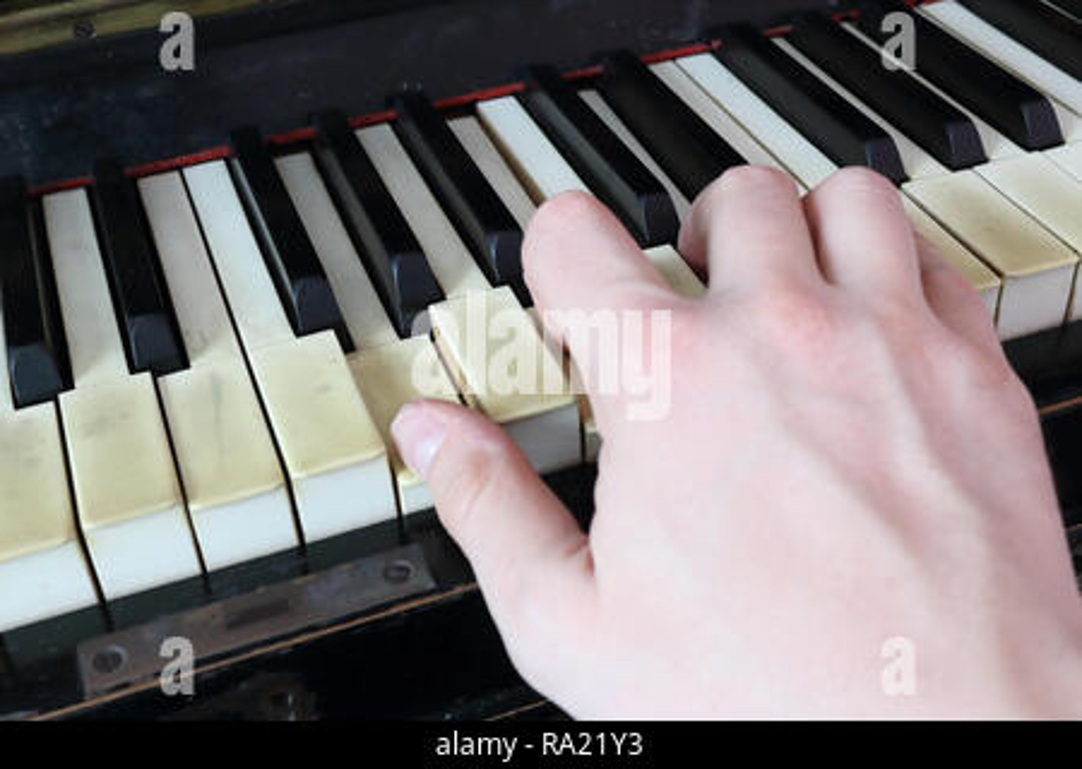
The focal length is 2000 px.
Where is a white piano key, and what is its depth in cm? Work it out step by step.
Location: (111, 426)
Edge pixels: (63, 195), (150, 585)
Size in the image = sqrt((150 - 63)^2 + (585 - 195)^2) = 400 px
True size: about 8.6 cm
Depth = focal length * true size / size in the image = 2000 * 8.6 / 400 = 43.0 cm
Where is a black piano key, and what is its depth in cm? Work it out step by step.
Location: (284, 241)
Edge pixels: (236, 130), (347, 352)
Size in the image = sqrt((347 - 236)^2 + (352 - 130)^2) = 248 px
True size: about 6.1 cm
Depth = focal length * true size / size in the image = 2000 * 6.1 / 248 = 49.2 cm
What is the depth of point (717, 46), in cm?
59.5
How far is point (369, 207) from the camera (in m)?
0.50
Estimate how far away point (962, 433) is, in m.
0.40
